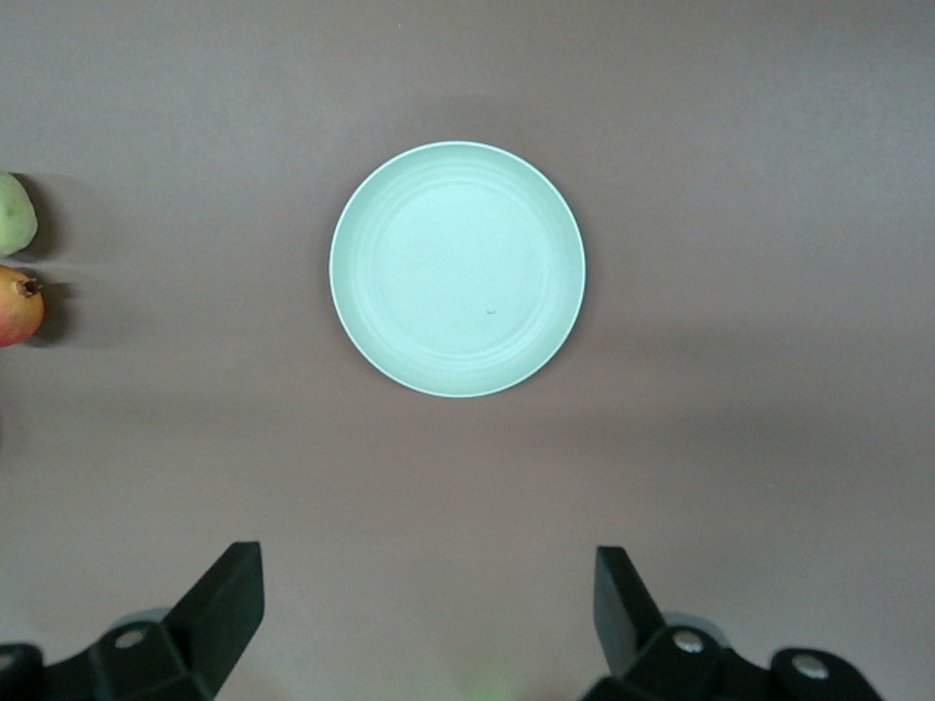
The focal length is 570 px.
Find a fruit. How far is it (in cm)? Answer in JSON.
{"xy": [21, 300], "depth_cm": 50.7}
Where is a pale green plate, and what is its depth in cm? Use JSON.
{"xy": [459, 251], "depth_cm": 51.3}
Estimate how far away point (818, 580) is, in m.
0.582
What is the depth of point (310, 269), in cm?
52.7
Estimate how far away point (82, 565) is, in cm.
61.8
